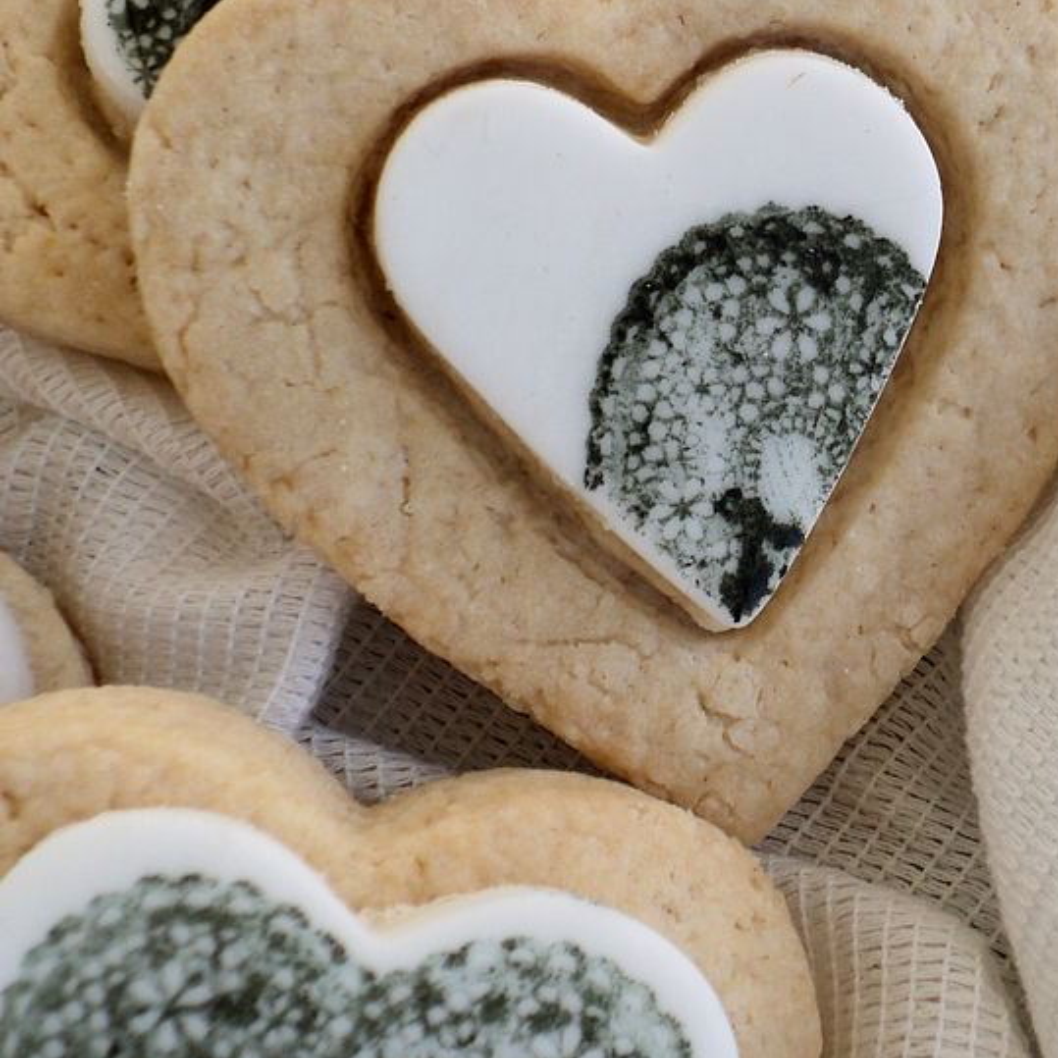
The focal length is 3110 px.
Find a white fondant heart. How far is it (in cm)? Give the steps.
Pixel: (674, 299)
Opposite edges: (399, 136), (870, 413)
Span in pixels = √((870 - 399)² + (413 - 136)²) = 546 px
Real span ≈ 4.1 cm
Distance = focal length × real span / span in pixels = 3110 × 4.1 / 546 = 23.4 cm
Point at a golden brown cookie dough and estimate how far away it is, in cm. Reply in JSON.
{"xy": [638, 46], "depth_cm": 23.2}
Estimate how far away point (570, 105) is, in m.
0.229
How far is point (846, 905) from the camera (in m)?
0.246
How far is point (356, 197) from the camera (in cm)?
23.1
